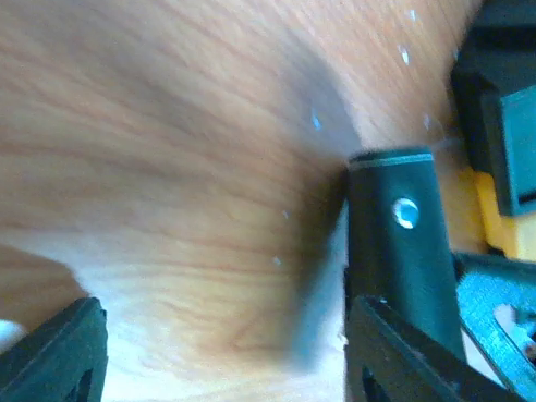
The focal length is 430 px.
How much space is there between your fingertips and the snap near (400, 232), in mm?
60
